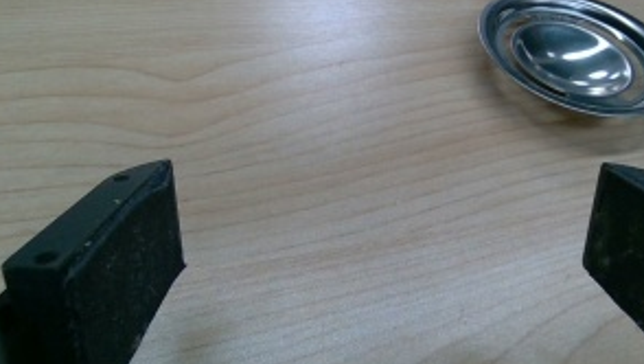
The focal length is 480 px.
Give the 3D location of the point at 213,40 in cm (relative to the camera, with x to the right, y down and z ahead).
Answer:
(-4.0, -5.3, 17.9)

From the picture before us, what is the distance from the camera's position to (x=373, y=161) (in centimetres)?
14.9

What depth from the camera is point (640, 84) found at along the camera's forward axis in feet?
0.540

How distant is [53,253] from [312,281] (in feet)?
0.231

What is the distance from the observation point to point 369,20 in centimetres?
19.2

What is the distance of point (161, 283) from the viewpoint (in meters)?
0.090

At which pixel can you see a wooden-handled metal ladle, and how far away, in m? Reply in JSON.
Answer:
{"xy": [581, 51], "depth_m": 0.172}

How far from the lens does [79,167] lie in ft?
0.464

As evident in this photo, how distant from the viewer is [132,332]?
0.078 metres

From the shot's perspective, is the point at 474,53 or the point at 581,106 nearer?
the point at 581,106

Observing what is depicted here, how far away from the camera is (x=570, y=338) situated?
0.390ft

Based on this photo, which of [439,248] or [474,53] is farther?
[474,53]

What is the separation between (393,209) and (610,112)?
0.269ft

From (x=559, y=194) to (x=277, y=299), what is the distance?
3.66 inches

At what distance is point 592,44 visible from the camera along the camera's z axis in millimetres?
175

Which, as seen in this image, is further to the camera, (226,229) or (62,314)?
(226,229)

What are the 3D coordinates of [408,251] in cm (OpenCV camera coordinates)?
(2.4, 1.9, 13.1)

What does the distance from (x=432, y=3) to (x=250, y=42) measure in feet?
0.267
